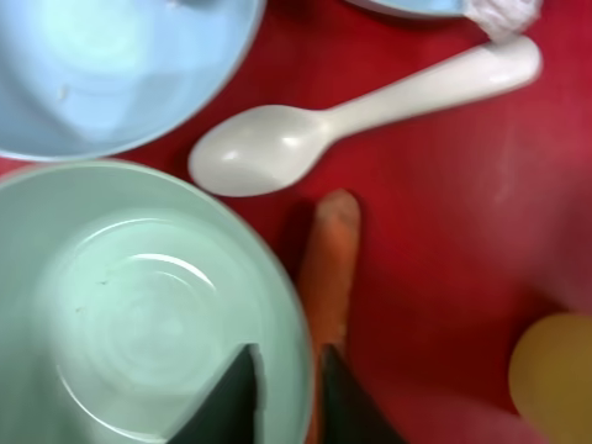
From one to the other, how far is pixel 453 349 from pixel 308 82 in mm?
135

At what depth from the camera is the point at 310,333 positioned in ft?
0.497

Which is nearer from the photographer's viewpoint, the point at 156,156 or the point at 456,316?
the point at 156,156

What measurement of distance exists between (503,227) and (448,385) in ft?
0.253

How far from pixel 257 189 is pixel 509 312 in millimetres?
132

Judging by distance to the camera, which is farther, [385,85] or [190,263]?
[385,85]

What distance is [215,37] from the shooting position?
14.8 cm

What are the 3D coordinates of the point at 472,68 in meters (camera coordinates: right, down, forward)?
(0.075, -0.065, 0.170)

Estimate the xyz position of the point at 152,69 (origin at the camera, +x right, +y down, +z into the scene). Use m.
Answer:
(-0.056, -0.059, 0.155)

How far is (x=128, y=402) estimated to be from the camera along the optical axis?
0.410 ft

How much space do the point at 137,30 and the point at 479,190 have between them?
0.158 m

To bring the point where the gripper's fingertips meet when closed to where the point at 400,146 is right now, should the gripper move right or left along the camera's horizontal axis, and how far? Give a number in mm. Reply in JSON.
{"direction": "right", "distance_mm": 47}

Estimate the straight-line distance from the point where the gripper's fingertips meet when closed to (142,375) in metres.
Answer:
0.056

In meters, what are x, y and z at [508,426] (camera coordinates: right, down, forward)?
(0.101, 0.097, 0.189)

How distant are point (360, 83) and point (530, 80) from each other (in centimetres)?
8.2

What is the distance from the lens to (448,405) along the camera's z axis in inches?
7.21

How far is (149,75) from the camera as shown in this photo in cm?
15.5

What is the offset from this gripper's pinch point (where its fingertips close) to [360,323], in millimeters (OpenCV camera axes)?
(30, 10, 80)

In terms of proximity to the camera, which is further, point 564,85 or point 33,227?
point 564,85

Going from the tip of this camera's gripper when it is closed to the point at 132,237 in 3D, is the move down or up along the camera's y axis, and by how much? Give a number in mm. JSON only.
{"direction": "up", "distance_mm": 30}

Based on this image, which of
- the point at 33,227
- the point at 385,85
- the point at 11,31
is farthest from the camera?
the point at 385,85

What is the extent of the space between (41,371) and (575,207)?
228mm

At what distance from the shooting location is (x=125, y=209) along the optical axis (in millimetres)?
113

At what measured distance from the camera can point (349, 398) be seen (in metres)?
0.067

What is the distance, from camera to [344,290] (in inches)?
6.11

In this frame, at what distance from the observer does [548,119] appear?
187 mm

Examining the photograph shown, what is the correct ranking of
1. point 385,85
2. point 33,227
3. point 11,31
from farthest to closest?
point 385,85 → point 11,31 → point 33,227
